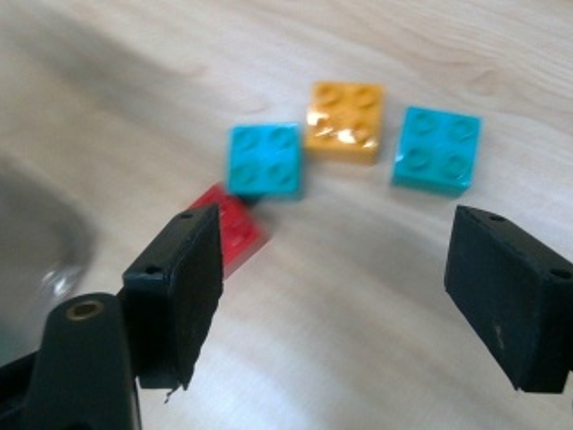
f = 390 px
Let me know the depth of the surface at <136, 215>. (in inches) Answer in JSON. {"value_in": 7.8}
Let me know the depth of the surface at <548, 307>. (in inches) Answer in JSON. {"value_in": 2.7}
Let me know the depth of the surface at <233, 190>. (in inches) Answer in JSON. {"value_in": 6.8}
